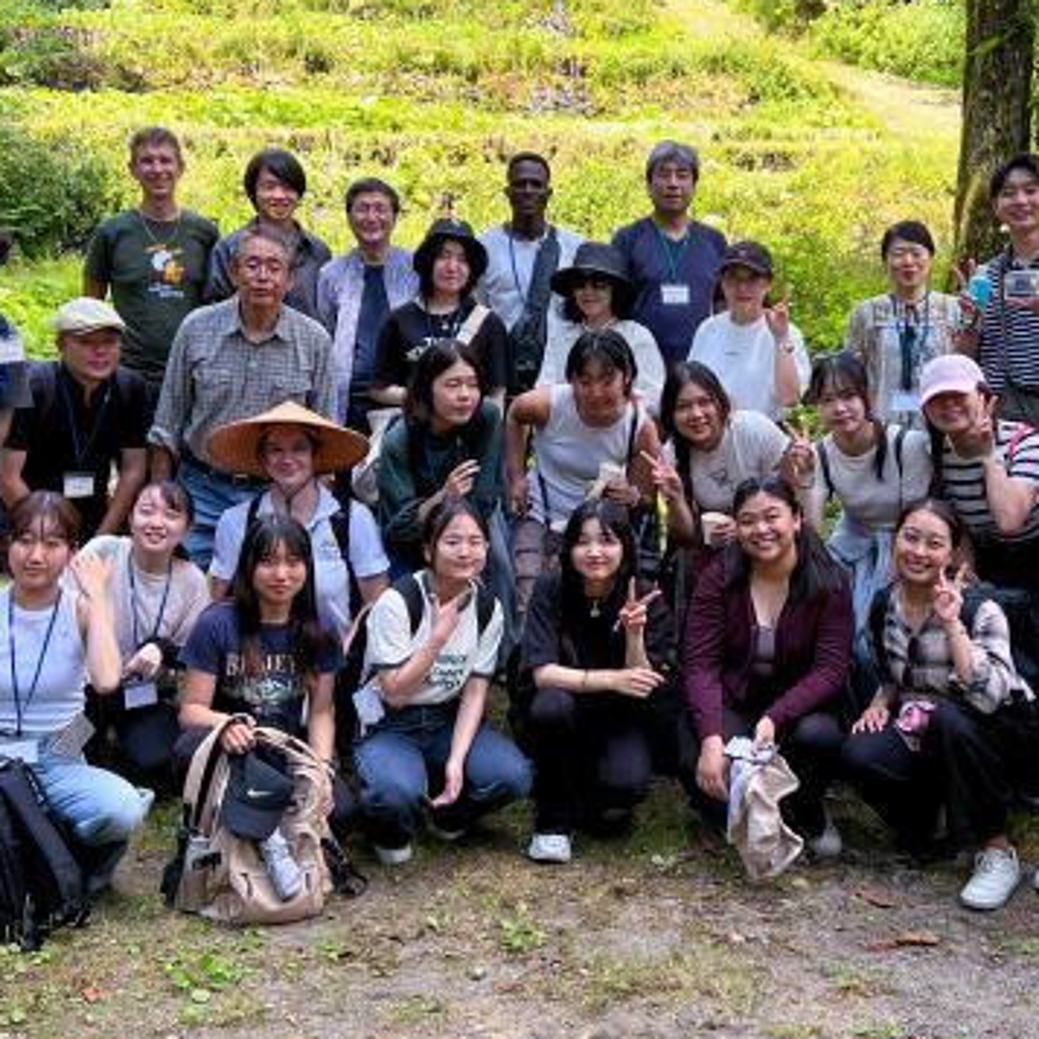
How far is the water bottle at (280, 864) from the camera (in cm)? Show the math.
Edges: (269, 834), (296, 897)
Real span ≈ 17.5 cm
Apparent span = √((296 − 269)² + (897 − 834)²) = 69 px
Focal length ≈ 1480 px
Depth = focal length × real span ÷ apparent span = 1480 × 17.5 ÷ 69 = 375.4 cm
